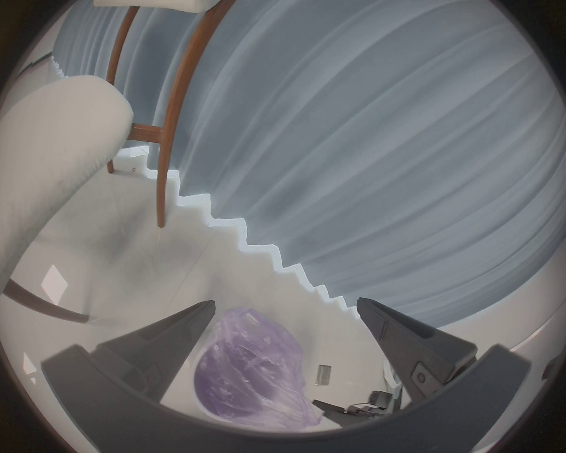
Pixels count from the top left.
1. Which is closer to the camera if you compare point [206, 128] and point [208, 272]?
point [206, 128]
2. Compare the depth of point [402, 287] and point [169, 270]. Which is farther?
point [402, 287]
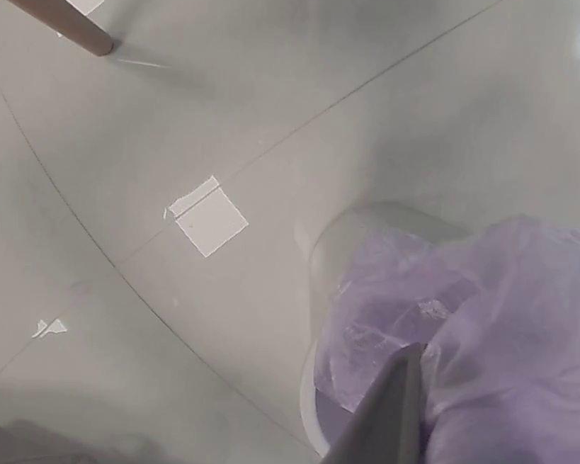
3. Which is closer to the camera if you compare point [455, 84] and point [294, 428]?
point [455, 84]
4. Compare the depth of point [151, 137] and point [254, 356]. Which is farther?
point [254, 356]
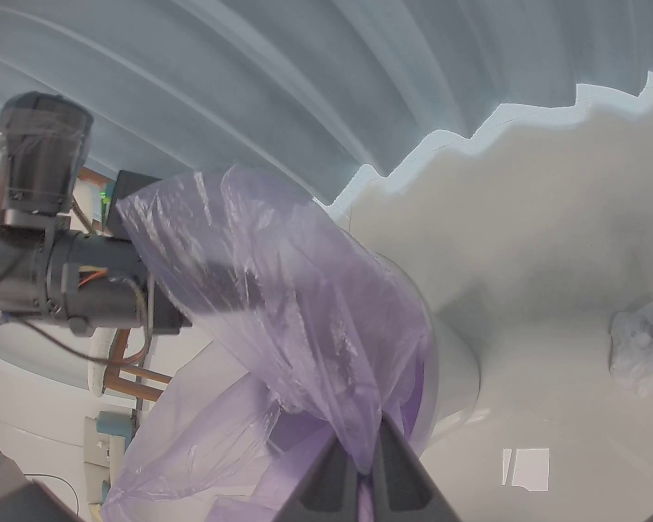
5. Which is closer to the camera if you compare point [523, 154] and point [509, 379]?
point [509, 379]
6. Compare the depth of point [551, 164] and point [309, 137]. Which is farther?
point [309, 137]
